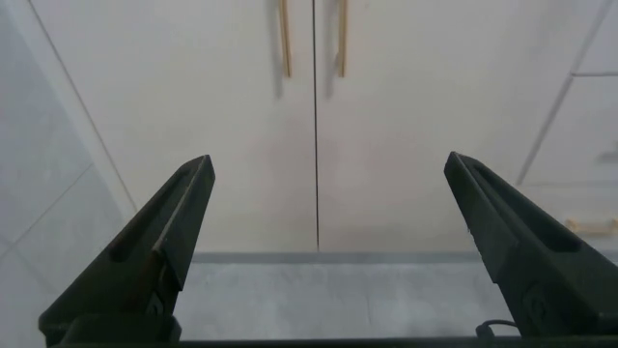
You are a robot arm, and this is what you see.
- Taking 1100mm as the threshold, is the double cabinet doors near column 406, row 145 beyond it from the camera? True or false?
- false
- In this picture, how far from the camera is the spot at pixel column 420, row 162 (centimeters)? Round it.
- around 61cm
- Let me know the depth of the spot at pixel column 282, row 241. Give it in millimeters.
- around 773mm
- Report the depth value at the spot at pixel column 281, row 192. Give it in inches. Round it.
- around 26in
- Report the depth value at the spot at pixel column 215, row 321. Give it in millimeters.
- around 782mm
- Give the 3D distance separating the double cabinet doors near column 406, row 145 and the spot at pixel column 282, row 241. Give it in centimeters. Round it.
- around 38cm
